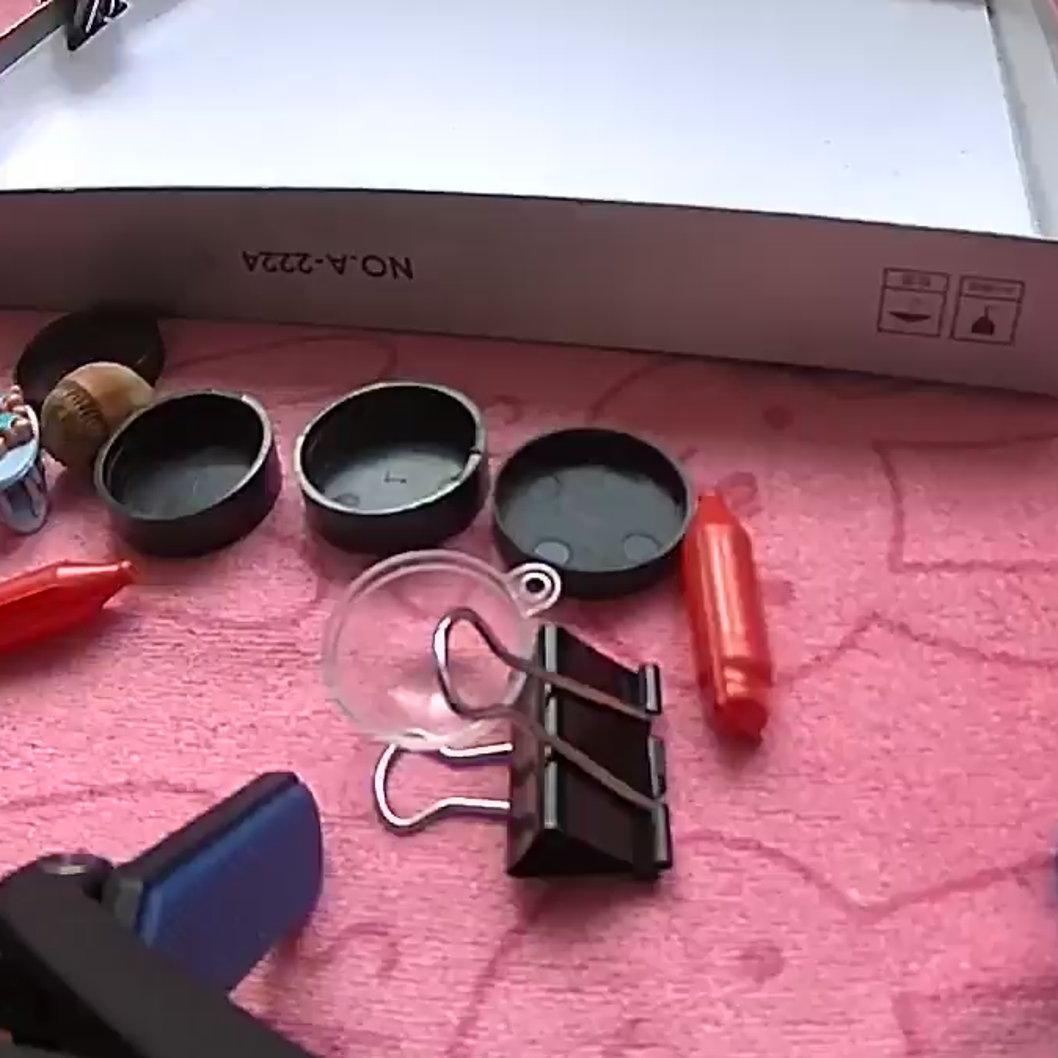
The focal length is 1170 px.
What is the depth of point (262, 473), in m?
0.196
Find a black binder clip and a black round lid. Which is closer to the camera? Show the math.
Black binder clip: at (587, 774), depth ≈ 15.4 cm
Black round lid: at (597, 504), depth ≈ 20.2 cm
Comparison: 15.4 < 20.2
Answer: black binder clip
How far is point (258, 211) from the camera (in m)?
0.216
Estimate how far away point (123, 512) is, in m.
0.186
